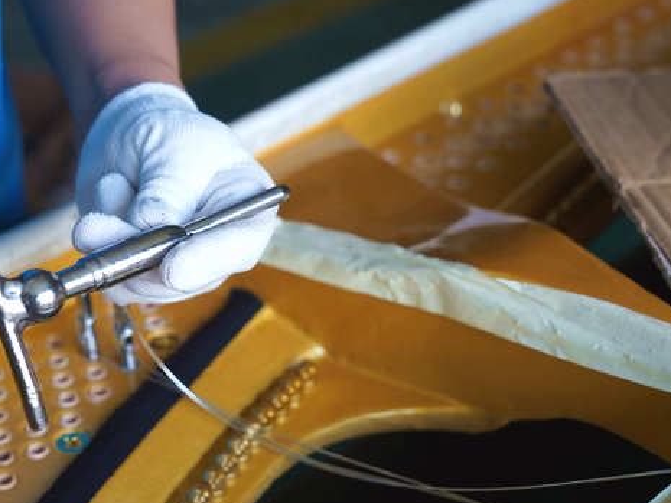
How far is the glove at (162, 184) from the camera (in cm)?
78.0
